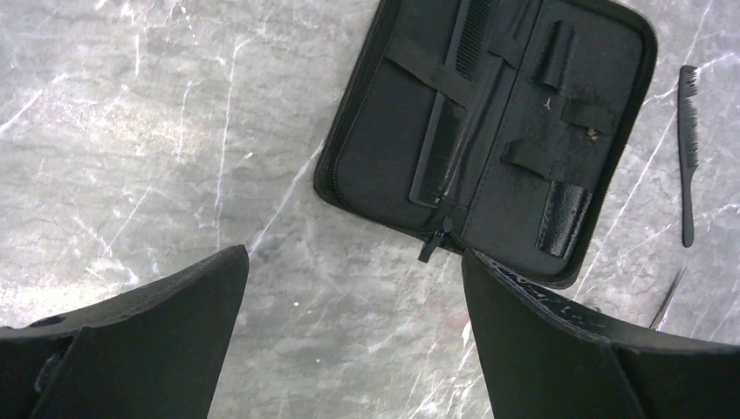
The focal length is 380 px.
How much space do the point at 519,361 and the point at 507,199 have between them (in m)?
0.208

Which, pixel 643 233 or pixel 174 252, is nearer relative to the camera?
pixel 174 252

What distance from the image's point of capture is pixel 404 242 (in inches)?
10.84

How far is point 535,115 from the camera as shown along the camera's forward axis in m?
0.285

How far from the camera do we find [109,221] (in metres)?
0.197

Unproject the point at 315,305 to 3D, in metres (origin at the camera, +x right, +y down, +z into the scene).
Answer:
(-0.036, 0.063, 0.251)

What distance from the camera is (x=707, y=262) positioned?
0.465 m

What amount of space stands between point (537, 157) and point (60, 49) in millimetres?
295

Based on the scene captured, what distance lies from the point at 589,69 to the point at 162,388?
0.329m

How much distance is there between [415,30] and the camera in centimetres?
24.9

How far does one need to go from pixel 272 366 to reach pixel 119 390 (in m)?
0.181

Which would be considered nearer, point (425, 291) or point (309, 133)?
point (309, 133)

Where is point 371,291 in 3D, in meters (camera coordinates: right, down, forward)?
(0.002, 0.056, 0.267)

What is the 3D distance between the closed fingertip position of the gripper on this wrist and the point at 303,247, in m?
0.101

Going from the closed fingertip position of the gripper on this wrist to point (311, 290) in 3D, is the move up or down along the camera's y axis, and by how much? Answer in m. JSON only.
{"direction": "down", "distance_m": 0.034}

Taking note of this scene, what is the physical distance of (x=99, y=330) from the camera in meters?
0.068

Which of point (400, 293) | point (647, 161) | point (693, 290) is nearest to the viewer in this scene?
point (400, 293)

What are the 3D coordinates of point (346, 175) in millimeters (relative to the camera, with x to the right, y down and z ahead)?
(-15, -23, 239)

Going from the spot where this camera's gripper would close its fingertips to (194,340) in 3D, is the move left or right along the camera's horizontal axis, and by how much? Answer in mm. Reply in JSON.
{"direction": "left", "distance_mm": 43}

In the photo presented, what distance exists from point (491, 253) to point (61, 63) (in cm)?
28.4

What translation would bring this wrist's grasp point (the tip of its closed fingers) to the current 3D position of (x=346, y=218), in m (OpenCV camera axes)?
(-0.009, -0.013, 0.105)

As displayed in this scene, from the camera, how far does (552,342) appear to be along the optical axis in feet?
0.251

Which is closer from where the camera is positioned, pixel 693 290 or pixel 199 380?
pixel 199 380

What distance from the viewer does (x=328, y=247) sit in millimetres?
250

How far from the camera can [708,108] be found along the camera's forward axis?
0.430 meters

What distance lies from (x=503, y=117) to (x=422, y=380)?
212 millimetres

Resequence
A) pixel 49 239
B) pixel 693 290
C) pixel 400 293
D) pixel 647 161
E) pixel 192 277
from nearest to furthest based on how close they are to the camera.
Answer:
pixel 192 277 < pixel 49 239 < pixel 400 293 < pixel 647 161 < pixel 693 290
